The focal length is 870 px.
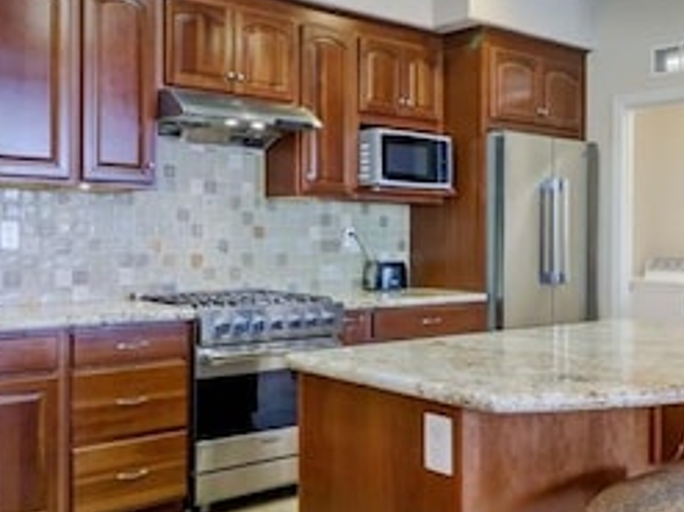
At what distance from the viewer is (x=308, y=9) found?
4379 mm

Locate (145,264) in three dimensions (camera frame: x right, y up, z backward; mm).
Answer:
(-933, -41, -4135)

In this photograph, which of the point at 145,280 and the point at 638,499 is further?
the point at 145,280

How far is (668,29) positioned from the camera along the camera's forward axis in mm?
4944

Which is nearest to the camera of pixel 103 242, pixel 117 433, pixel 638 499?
pixel 638 499

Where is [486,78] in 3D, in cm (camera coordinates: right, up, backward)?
(80, 99, -481)

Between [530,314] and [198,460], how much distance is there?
2171 mm

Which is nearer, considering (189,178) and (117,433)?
(117,433)

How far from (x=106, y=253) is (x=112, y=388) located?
84 centimetres

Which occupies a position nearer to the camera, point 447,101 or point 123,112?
point 123,112

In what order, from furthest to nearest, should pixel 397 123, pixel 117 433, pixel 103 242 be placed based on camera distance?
pixel 397 123
pixel 103 242
pixel 117 433

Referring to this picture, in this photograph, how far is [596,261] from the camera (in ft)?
17.3

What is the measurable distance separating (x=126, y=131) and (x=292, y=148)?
925 millimetres

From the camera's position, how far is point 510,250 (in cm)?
482

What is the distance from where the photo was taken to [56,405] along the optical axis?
3.27 metres

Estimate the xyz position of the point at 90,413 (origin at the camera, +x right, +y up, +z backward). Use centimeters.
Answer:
(-97, -61, -334)

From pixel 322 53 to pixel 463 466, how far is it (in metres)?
3.06

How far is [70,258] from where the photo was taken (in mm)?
3925

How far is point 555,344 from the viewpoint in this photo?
2.28m

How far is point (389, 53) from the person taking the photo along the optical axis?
185 inches

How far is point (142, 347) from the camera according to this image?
3.48 metres

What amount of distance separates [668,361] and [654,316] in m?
3.81

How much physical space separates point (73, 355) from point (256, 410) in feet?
2.85
